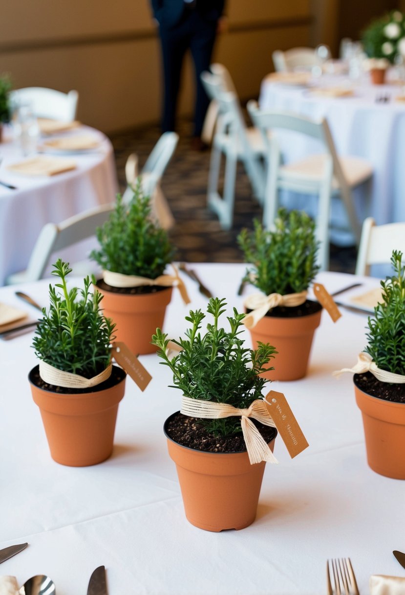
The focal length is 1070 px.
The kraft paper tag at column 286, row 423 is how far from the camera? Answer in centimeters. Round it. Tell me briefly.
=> Maybe 103 centimetres.
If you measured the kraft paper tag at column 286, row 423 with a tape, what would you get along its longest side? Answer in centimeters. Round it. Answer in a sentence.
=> I make the kraft paper tag at column 286, row 423 about 7 centimetres.
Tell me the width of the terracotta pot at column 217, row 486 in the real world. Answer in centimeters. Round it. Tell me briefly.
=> Around 12 centimetres, I'd say.
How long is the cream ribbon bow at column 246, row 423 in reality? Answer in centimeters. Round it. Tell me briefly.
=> 11 centimetres end to end.
